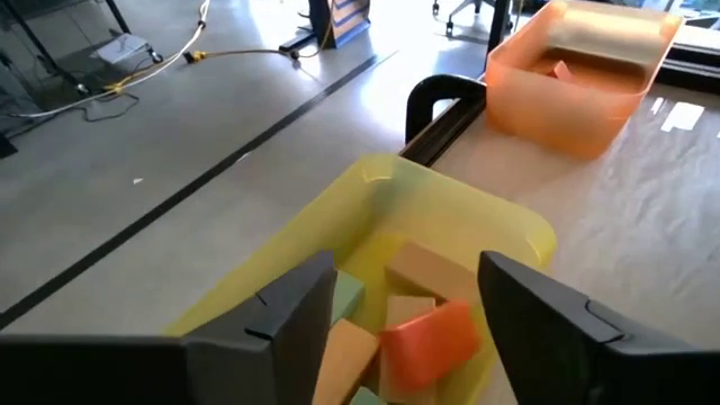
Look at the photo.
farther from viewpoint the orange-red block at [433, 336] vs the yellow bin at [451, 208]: The yellow bin
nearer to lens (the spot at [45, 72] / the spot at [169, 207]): The spot at [169, 207]
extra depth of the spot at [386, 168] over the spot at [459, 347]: 1.9 inches
